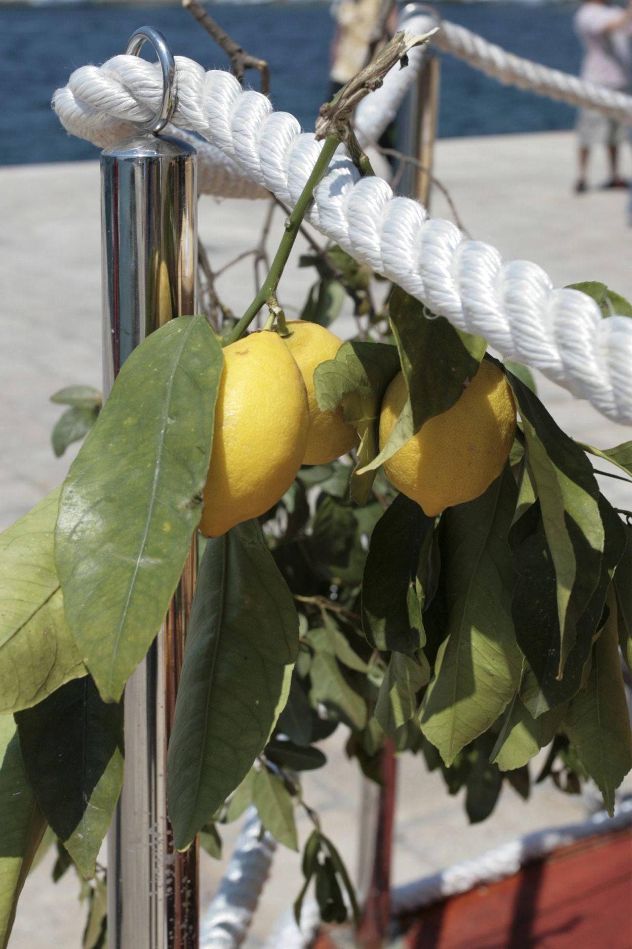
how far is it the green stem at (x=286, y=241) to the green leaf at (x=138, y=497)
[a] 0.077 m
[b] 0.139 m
b
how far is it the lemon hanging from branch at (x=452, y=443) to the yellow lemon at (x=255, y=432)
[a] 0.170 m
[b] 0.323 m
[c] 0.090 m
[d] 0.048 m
c
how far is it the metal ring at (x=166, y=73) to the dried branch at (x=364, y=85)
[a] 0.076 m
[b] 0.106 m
b
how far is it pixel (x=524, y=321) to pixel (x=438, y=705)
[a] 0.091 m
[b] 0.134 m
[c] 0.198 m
c
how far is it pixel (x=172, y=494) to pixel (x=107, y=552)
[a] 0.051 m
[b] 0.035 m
b
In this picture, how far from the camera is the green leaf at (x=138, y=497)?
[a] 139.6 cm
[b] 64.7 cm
b
